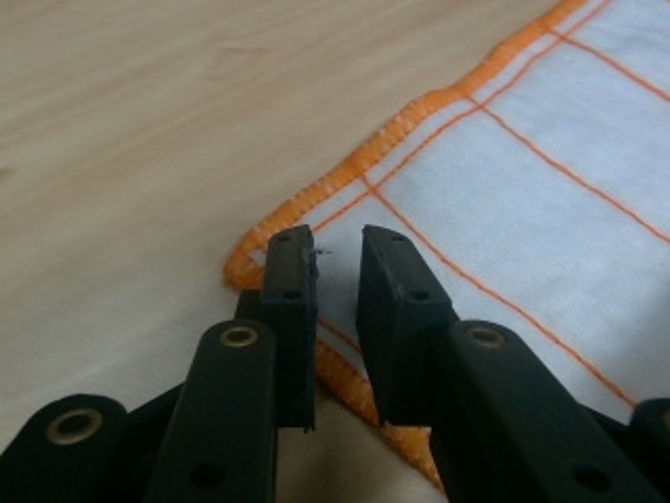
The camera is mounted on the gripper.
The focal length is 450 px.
the cloth seen at x=583, y=135 depth - 14 cm
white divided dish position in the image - not in this picture
